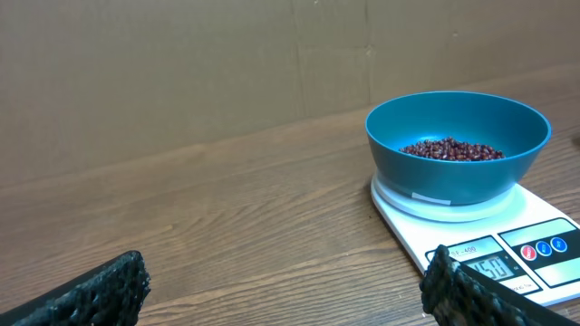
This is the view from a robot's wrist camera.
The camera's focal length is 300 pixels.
(1) Is the bowl at (488,119) further left than the gripper is? Write 1 for yes and 0 for no.
Solution: 0
(2) How far must the arm move sideways so the gripper is aligned with the scale at (508,234)?
Solution: 8.0 in right, roughly.
(3) What's the spacing between the jaw tips and the display at (490,266)?
Solution: The fingertips are 9.4 in from the display at (490,266).
(4) What is the depth value of the scale at (508,234)?
Solution: Approximately 10.7 in.
(5) Along the gripper's axis, how far is the bowl at (488,119) ahead of the jaws?
Solution: Looks like 10.4 in.
